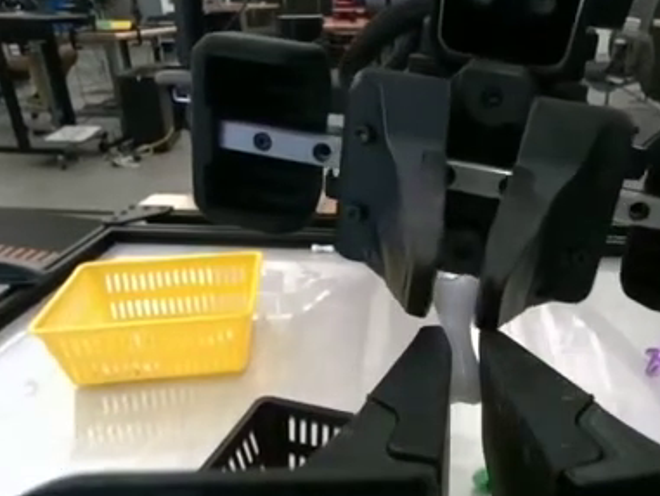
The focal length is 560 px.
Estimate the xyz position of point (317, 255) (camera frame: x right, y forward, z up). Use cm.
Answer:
(-1.1, 63.0, -0.9)

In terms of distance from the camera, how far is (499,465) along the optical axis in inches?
3.13

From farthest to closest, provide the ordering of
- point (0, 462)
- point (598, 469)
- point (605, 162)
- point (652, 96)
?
point (652, 96) > point (0, 462) > point (605, 162) > point (598, 469)

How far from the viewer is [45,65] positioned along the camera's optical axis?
4.04 metres

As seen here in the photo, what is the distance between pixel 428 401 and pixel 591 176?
0.331 ft

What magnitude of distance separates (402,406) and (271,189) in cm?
13.0

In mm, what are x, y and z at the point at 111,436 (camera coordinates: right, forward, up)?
(-142, 394, -125)

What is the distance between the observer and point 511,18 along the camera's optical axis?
167 millimetres

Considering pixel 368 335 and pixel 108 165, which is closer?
pixel 368 335

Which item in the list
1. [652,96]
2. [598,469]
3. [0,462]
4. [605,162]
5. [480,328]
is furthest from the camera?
[652,96]

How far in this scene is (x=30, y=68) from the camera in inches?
161.02

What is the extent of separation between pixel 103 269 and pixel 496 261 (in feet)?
1.50

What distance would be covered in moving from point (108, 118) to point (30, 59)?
22.74 inches

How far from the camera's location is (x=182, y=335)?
0.43 m

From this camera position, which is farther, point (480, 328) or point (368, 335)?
point (368, 335)

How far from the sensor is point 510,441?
2.91 inches

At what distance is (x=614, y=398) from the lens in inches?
14.83

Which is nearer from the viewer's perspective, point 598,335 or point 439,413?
point 439,413

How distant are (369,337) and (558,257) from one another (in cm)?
33.0

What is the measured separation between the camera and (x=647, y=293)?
0.557ft

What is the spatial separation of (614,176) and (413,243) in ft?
0.23

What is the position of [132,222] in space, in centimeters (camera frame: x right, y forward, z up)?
(-23.1, 71.1, 3.0)

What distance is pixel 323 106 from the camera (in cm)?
17.4
